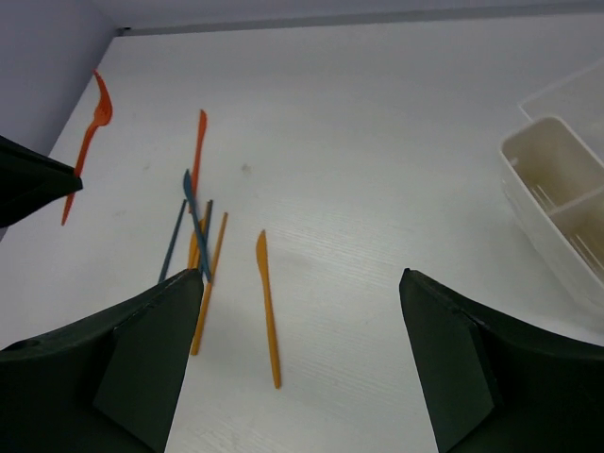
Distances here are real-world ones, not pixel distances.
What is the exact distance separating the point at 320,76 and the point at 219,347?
39.3cm

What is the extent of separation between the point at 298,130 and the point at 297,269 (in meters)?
0.198

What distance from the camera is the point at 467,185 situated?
39.9 centimetres

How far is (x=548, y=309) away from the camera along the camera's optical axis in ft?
1.082

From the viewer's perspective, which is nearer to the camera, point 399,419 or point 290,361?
point 399,419

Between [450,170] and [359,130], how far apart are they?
12.8 cm

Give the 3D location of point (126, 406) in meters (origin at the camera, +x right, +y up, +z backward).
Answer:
(-0.041, -0.043, -0.088)

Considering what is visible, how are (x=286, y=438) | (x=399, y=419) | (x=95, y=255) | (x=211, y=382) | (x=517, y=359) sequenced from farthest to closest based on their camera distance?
(x=95, y=255) > (x=211, y=382) > (x=286, y=438) > (x=399, y=419) > (x=517, y=359)

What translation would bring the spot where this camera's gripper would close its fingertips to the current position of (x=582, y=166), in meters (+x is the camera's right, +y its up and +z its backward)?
(0.195, 0.061, -0.103)

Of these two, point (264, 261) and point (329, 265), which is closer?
point (329, 265)

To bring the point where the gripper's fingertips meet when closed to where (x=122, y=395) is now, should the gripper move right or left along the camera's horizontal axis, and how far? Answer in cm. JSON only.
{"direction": "left", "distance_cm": 4.1}

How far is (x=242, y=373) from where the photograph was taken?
41.9 cm

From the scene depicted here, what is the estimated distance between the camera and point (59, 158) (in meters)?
0.721

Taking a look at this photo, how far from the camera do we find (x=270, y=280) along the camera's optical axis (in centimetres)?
44.8

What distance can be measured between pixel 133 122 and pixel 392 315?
0.564 metres

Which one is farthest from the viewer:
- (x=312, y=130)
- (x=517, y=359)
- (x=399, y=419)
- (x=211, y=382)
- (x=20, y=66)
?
(x=20, y=66)

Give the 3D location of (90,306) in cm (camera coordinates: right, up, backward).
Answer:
(-30.9, -12.0, -54.5)

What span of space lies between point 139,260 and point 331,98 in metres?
0.360

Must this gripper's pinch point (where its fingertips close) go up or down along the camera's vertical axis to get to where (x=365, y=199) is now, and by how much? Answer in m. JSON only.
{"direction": "up", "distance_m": 0.051}

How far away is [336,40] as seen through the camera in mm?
551

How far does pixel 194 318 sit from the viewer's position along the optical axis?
142 millimetres

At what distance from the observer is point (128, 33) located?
0.813 metres

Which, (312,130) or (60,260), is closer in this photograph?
(312,130)

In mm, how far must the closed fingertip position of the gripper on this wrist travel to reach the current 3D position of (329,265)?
280

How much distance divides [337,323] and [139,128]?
0.498m

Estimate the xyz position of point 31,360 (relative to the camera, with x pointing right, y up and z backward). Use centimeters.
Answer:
(-4.3, -2.1, -5.8)

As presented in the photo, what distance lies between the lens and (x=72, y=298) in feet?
1.856
